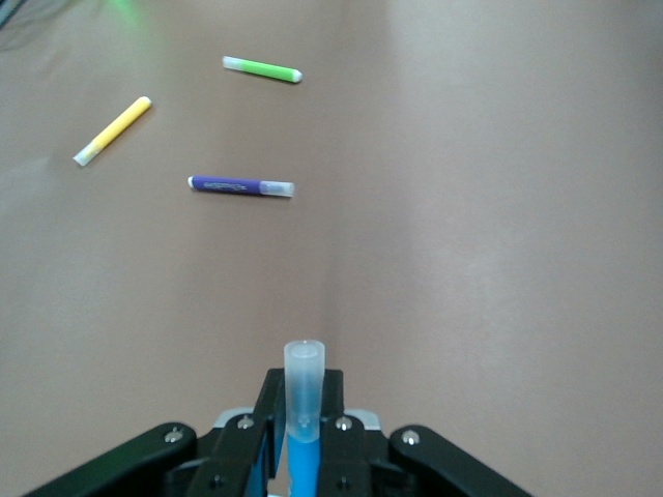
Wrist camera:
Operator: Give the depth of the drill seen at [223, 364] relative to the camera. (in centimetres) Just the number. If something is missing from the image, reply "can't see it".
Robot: can't see it
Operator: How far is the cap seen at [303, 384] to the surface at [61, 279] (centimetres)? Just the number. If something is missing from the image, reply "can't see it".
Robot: 43.8
